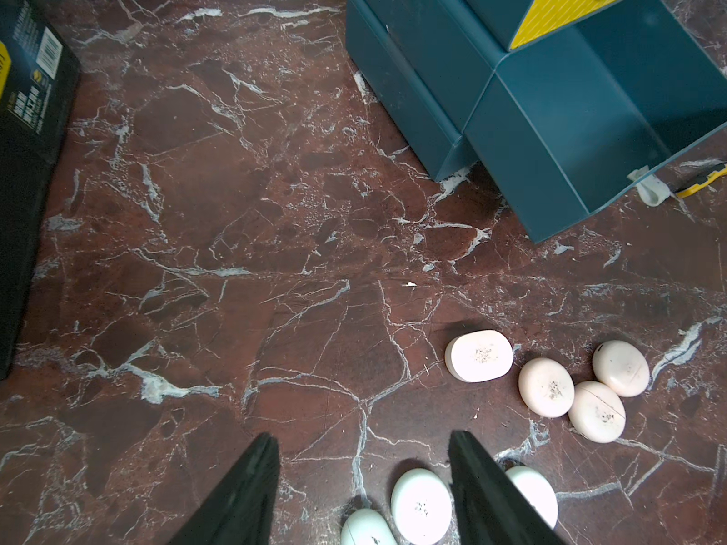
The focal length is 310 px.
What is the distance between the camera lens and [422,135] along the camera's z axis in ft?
1.048

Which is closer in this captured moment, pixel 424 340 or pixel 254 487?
pixel 254 487

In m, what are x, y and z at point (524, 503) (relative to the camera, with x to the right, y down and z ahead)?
(0.035, 0.047, 0.066)

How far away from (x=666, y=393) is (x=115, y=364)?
532 mm

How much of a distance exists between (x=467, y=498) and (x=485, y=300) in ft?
0.856

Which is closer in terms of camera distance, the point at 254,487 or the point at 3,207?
the point at 254,487

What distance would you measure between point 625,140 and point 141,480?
51.6cm

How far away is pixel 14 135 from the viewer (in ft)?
0.863

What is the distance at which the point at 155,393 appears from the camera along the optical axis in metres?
0.267

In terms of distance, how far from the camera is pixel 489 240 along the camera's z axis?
338mm

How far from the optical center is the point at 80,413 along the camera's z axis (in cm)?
25.8

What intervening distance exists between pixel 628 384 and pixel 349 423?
0.870 feet

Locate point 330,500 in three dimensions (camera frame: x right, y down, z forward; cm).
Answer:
(-2.8, 18.0, 25.8)

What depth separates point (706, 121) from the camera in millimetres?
263

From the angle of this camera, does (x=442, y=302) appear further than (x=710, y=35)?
No

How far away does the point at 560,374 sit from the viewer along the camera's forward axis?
0.284 meters

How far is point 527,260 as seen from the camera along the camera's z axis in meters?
0.336

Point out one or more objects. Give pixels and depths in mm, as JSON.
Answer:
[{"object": "white earphone", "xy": [421, 506], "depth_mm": 245}, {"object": "teal drawer", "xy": [612, 117], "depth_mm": 295}]
